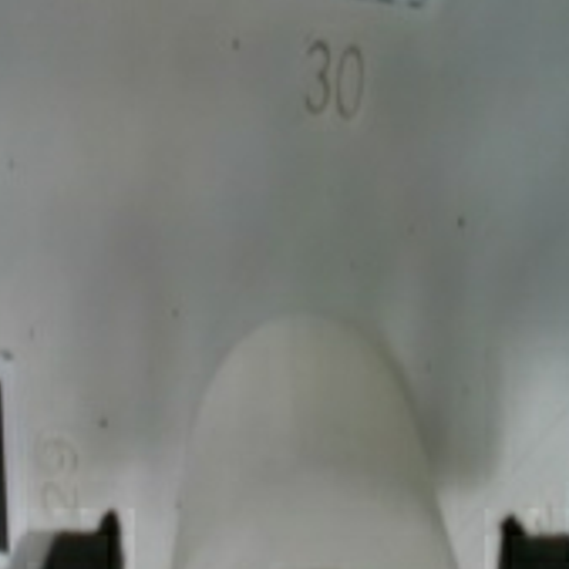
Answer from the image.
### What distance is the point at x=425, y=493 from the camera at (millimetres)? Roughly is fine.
72 mm.

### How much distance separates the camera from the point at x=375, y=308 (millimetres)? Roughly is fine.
88 mm.

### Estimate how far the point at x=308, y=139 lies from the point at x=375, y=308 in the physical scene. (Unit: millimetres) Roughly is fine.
20 mm.

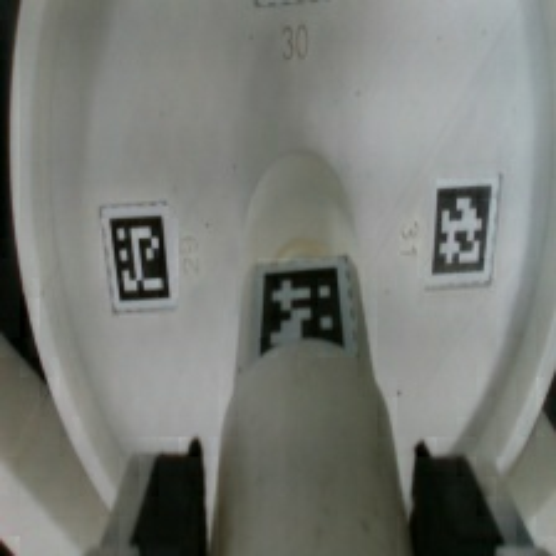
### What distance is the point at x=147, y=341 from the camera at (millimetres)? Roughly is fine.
165 mm.

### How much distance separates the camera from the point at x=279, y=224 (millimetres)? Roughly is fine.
133 mm.

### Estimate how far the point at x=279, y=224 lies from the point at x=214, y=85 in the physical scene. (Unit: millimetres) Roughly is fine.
37 mm.

